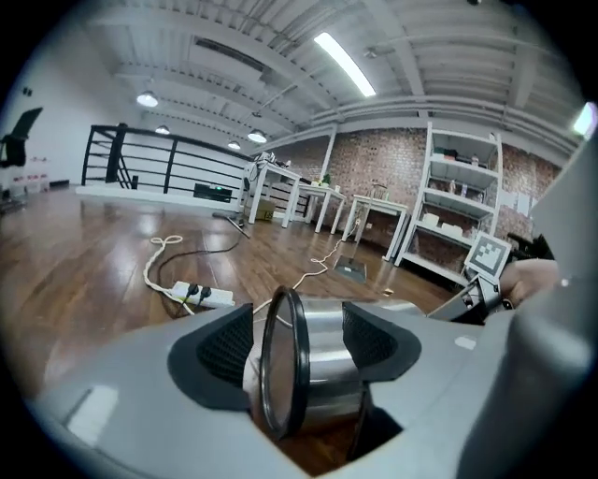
Ranking the spot at pixel [268, 205] and the spot at pixel [286, 164] by depth, the farther comes out as the spot at pixel [268, 205].
In this photo, of the spot at pixel [222, 210] and the spot at pixel [265, 130], the more distant one is the spot at pixel [265, 130].
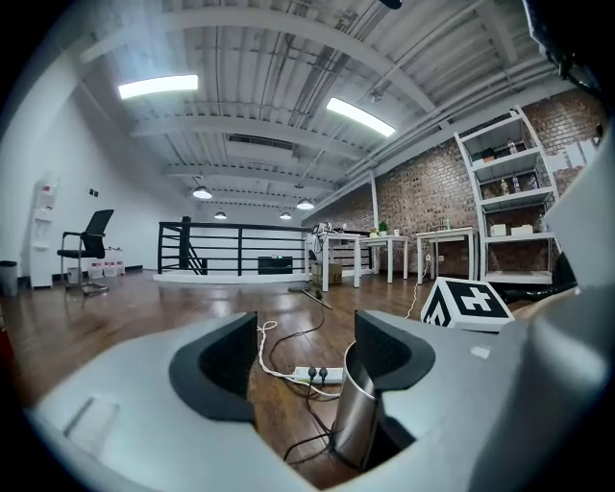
Ranking the spot at pixel [187, 151] and the spot at pixel [178, 204] by depth, the farther comes out as the spot at pixel [178, 204].
In this photo, of the spot at pixel [218, 316] and the spot at pixel [347, 196], the more distant one is the spot at pixel [347, 196].
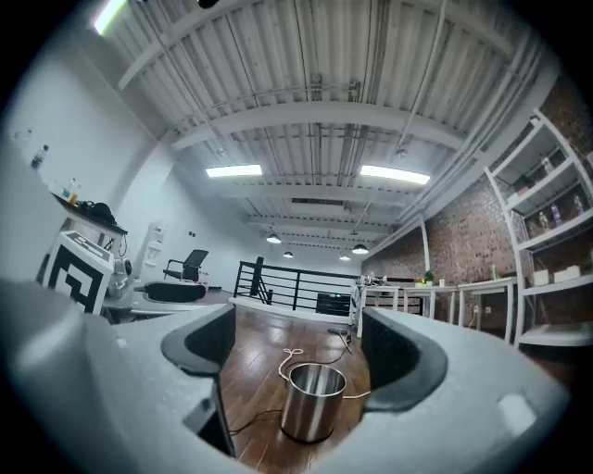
Ranking the spot at pixel [230, 277] and the spot at pixel [410, 175] by depth, the farther comes out as the spot at pixel [230, 277].
In this photo, of the spot at pixel [258, 354] and the spot at pixel [417, 249], the more distant one is the spot at pixel [417, 249].
